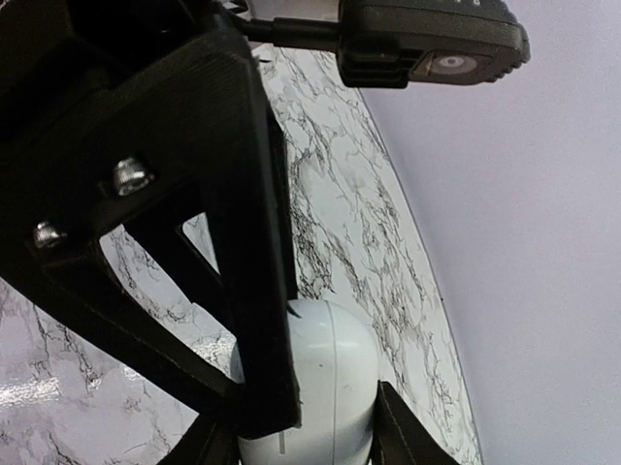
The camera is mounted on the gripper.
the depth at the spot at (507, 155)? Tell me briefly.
The spot at (507, 155) appears at a camera distance of 0.517 m.

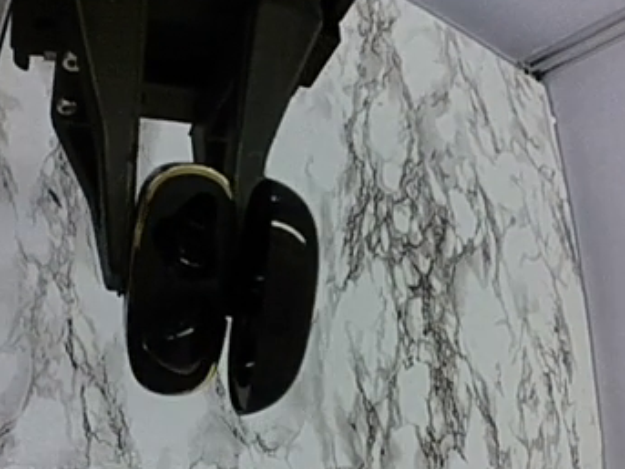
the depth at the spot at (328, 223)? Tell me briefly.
The spot at (328, 223) appears at a camera distance of 0.516 m.

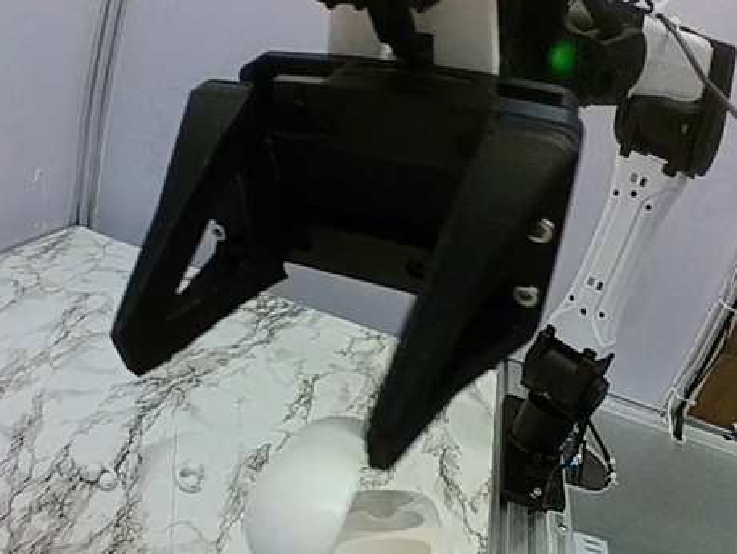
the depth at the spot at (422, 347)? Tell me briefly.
The spot at (422, 347) appears at a camera distance of 0.099 m.

